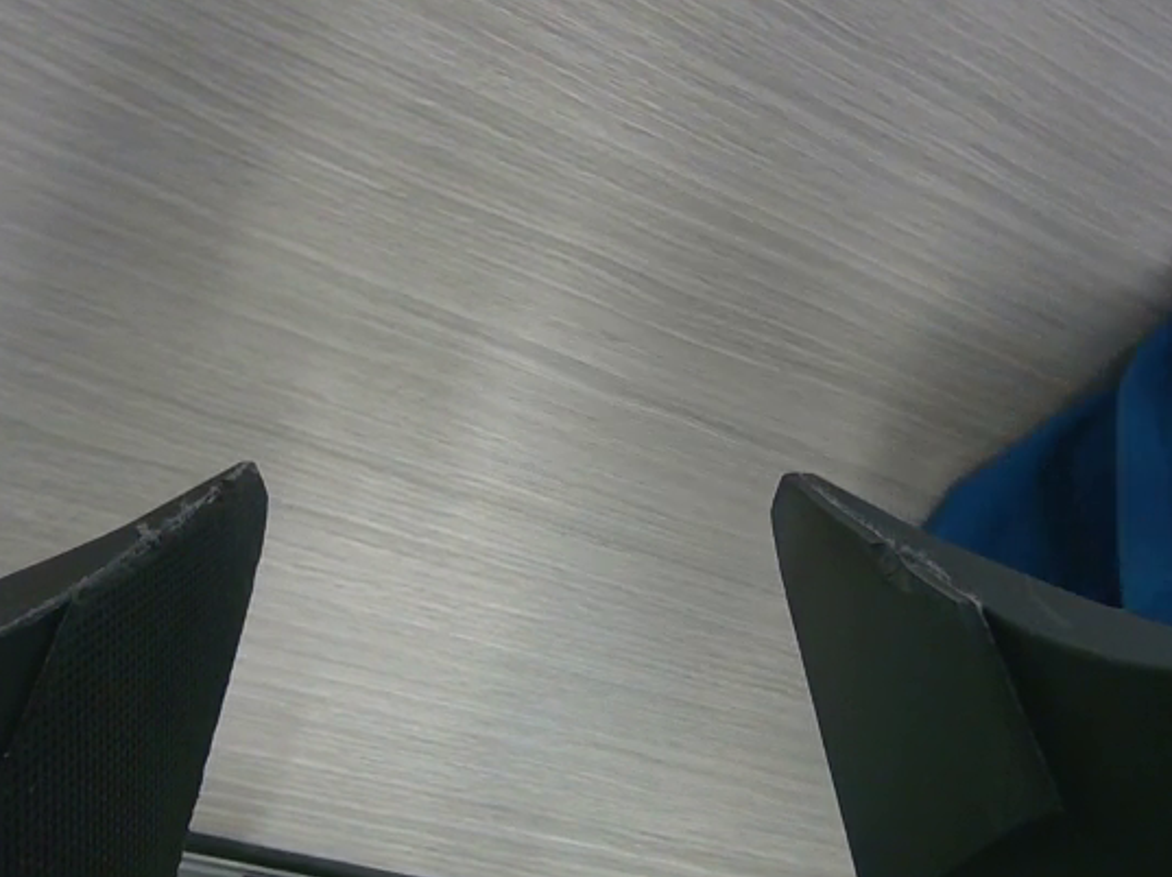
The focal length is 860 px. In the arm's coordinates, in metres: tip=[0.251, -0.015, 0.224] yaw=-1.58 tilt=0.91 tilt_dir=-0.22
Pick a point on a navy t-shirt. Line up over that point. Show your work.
Navy t-shirt: at (1133, 491)
Where the gripper would land: (396, 433)
Error right in the image: about 0.356 m
Error up in the image: about -0.031 m
Image right, in the arm's axes = (cos(yaw), sin(yaw)) = (cos(-1.58), sin(-1.58)) = (-0.009, -1.000)
Image up, in the arm's axes = (-sin(yaw), cos(yaw)) = (1.000, -0.009)
Move = error right * image right + error up * image up = 0.356 * (-0.009, -1.000) + (-0.031) * (1.000, -0.009) = (-0.034, -0.356) m
Target = tip + move = (0.251, -0.015) + (-0.034, -0.356) = (0.217, -0.371) m
Length of the move = sqrt((-0.034)^2 + (-0.356)^2) = 0.358 m
Already lined up (within 0.02 m)? 0.358 >= 0.02, so no
